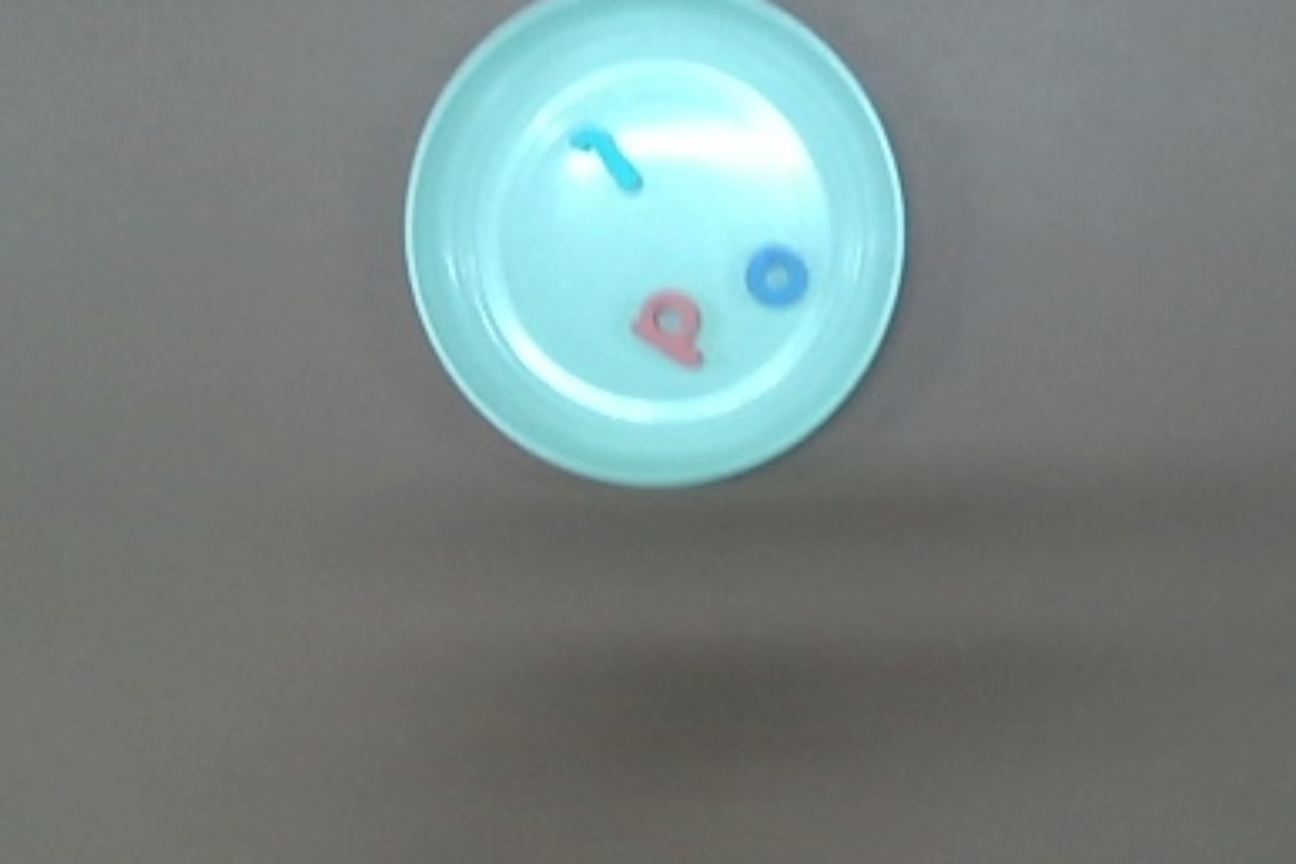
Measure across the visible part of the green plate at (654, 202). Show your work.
Actual size ≈ 19.6 cm
Edges: (406, 229), (902, 229)
Size in pixels = 902 - 406 = 496 px
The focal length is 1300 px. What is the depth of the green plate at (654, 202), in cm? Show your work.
Distance from the camera = focal length · actual size / size in pixels = 1300 · 19.6 / 496 = 51.4 cm
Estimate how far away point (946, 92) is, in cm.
51.8
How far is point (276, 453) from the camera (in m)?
0.558
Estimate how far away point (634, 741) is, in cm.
56.3
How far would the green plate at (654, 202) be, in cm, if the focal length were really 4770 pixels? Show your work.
Distance from the camera = focal length · actual size / size in pixels = 4770 · 19.6 / 496 = 188.5 cm
